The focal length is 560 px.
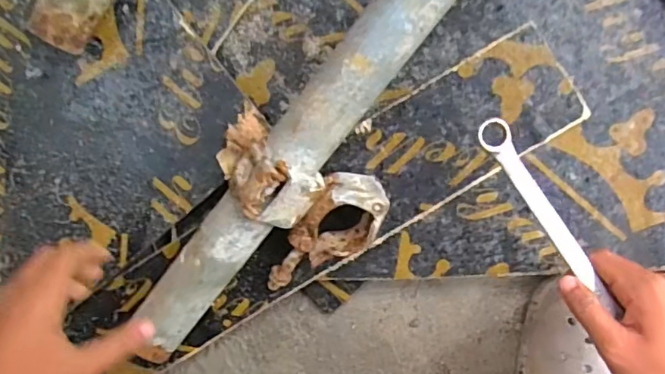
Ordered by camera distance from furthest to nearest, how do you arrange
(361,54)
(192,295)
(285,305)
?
(285,305), (192,295), (361,54)

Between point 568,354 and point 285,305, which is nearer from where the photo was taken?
point 568,354

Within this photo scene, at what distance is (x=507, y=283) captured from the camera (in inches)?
20.90

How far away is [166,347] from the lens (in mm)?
478

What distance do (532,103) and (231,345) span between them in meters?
0.363

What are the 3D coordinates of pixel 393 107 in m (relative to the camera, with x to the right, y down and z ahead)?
(0.053, -0.069, 0.480)

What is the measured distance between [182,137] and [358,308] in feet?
0.762

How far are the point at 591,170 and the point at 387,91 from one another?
0.188 m

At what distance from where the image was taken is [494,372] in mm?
541

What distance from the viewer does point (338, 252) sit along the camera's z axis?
0.460 m

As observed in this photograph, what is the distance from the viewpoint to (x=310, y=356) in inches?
21.56

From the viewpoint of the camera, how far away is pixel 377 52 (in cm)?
39.2

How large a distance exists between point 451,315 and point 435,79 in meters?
0.229

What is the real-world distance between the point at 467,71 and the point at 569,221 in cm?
15.8

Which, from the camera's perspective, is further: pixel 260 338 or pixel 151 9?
pixel 260 338

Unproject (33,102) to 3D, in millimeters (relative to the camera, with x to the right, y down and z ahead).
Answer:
(-271, -77, 503)

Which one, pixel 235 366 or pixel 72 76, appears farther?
pixel 235 366

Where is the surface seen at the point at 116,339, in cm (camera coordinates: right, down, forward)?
(-15.7, 11.1, 40.3)

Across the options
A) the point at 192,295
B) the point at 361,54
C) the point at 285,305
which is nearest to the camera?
the point at 361,54

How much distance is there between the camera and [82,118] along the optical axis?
0.500 meters

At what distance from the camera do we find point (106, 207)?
19.72 inches

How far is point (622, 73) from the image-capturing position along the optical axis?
18.36 inches

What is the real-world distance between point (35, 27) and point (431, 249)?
0.380 metres
